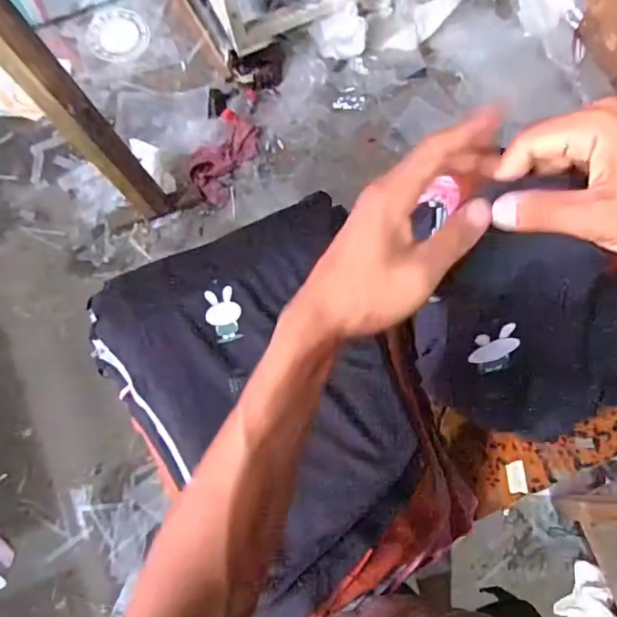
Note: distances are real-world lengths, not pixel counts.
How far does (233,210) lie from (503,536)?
125.2 centimetres

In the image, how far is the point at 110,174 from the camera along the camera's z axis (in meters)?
1.501

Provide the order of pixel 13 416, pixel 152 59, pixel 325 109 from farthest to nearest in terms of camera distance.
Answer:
pixel 152 59 > pixel 325 109 > pixel 13 416

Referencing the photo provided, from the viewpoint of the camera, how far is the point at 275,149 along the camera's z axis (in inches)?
70.06

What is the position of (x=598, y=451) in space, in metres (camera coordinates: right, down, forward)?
(0.401, 0.197, 0.655)

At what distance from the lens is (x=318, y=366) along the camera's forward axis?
1.132 feet

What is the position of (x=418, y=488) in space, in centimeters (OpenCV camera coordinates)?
(14.0, 22.6, 62.1)

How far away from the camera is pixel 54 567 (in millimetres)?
1402

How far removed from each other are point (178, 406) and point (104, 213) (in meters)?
1.217

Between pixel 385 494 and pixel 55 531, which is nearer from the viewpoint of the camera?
pixel 385 494

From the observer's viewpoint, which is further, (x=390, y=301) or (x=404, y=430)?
(x=404, y=430)

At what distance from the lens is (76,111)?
128.4 cm

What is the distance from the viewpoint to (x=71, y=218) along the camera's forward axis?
178.3 cm

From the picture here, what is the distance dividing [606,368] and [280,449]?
0.536 meters

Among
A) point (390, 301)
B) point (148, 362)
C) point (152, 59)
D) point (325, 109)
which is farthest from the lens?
point (152, 59)

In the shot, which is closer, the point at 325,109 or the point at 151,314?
the point at 151,314

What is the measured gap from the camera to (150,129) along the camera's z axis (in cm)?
188.6

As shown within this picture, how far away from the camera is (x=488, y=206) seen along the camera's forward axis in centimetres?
32.9

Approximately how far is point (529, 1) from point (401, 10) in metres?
0.442

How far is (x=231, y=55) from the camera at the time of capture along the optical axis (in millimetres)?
1891

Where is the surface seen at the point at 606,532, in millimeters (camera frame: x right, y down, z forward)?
(697, 524, 1082)

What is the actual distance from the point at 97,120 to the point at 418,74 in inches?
40.17

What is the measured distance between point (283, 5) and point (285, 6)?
5.9 cm
